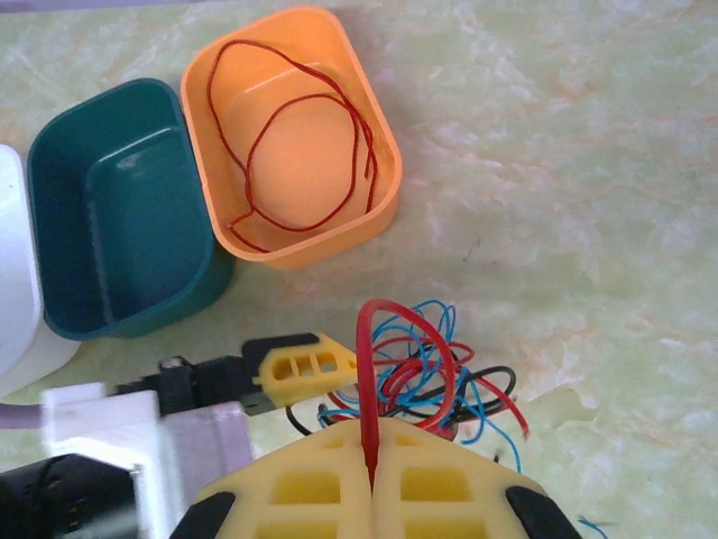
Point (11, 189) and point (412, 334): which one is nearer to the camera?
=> point (412, 334)
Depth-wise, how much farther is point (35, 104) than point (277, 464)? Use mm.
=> 469 millimeters
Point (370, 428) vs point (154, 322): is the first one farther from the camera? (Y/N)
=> N
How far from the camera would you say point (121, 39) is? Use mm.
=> 548 millimeters
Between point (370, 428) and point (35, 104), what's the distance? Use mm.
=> 661 millimeters
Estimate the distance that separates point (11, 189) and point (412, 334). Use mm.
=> 471 millimeters
